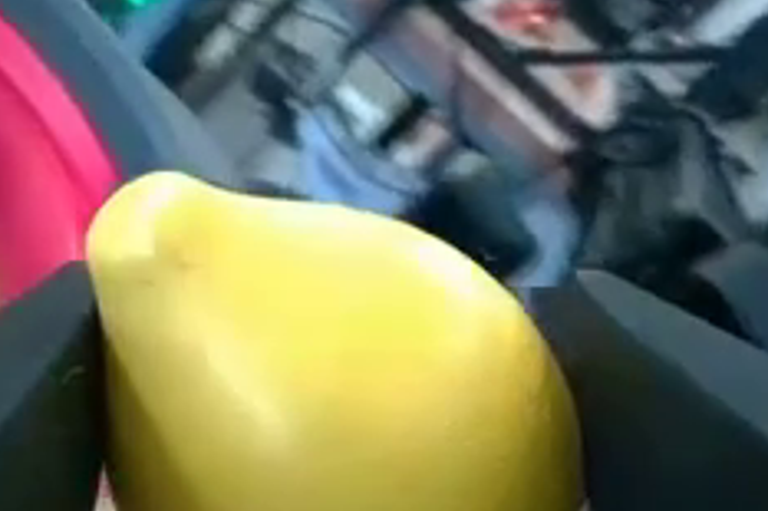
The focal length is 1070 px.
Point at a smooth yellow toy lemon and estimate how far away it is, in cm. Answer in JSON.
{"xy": [347, 482], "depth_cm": 8.3}
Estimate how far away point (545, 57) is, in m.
1.719
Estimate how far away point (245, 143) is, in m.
2.434
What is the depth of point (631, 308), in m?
0.095
